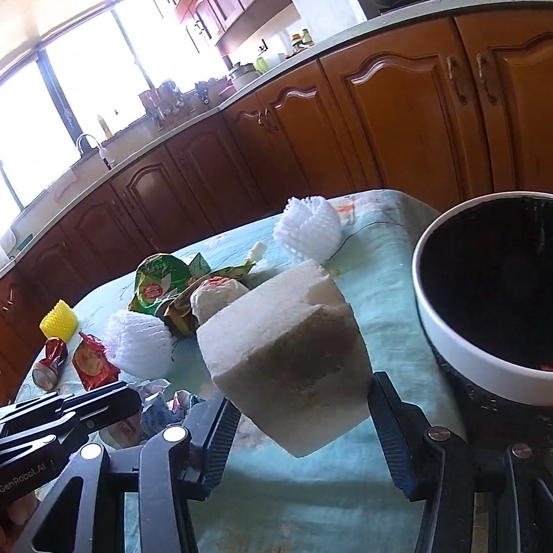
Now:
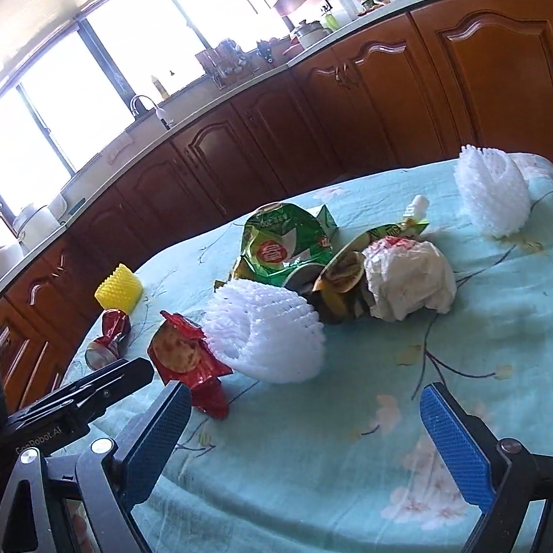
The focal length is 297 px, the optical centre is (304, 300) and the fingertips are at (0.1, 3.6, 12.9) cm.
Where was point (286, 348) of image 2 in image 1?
[144, 352]
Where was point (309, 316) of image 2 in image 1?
[161, 332]
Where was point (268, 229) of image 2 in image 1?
[152, 274]
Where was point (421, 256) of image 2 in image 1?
[224, 290]
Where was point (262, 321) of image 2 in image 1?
[126, 334]
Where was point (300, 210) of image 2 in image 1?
[175, 259]
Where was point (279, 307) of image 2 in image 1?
[141, 326]
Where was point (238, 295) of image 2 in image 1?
[118, 319]
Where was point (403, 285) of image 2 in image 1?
[213, 309]
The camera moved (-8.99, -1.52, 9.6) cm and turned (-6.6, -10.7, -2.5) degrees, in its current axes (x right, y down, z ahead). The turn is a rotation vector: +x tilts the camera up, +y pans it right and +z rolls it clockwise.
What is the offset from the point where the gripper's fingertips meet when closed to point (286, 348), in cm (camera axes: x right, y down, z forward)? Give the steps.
In image 1: (144, 352)
Lens distortion: too large to triangulate
Estimated depth ≈ 16.5 cm
Right of the camera = (x - centre x) * depth / focal length = (286 - 304) * 16.5 / 297 = -1.0 cm
Down from the camera = (y - centre y) * depth / focal length = (348 - 300) * 16.5 / 297 = 2.7 cm
From the fingertips = (right, down, depth) - fingertips = (-1.0, 2.7, 16.5) - (0.1, 3.6, 12.9) = (-1.1, -0.9, 3.6) cm
Between the fingers? no
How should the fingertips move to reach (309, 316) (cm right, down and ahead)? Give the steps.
In image 1: (161, 332)
Lens distortion: too large to triangulate
Estimated depth ≈ 18.5 cm
Right of the camera = (x - centre x) * depth / focal length = (309 - 304) * 18.5 / 297 = 0.3 cm
Down from the camera = (y - centre y) * depth / focal length = (316 - 300) * 18.5 / 297 = 1.0 cm
From the fingertips = (right, down, depth) - fingertips = (0.3, 1.0, 18.5) - (0.1, 3.6, 12.9) = (0.2, -2.6, 5.6) cm
Between the fingers? no
